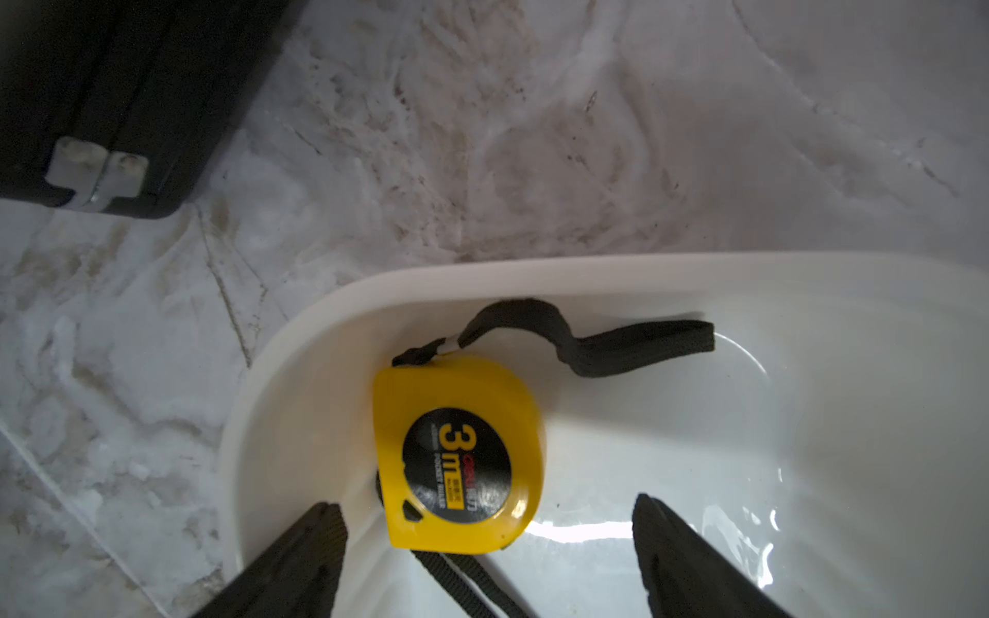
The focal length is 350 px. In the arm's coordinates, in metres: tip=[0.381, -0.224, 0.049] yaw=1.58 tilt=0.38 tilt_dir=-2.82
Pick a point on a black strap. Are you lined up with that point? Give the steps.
Black strap: at (633, 346)
Where the gripper would land: (492, 502)
Gap right in the picture ≈ 0.042 m
Gap up in the picture ≈ 0.042 m
Picture right, in the arm's axes = (cos(yaw), sin(yaw)) = (cos(1.58), sin(1.58)) = (-0.009, 1.000)
Picture up, in the arm's axes = (-sin(yaw), cos(yaw)) = (-1.000, -0.009)
Move = gap right * picture right + gap up * picture up = 0.042 * (-0.009, 1.000) + 0.042 * (-1.000, -0.009) = (-0.042, 0.042) m
Target = tip + move = (0.381, -0.224) + (-0.042, 0.042) = (0.339, -0.182) m
Length of the move = sqrt((-0.042)^2 + 0.042^2) = 0.059 m
Lined up (within 0.02 m)? 0.059 >= 0.02, so no
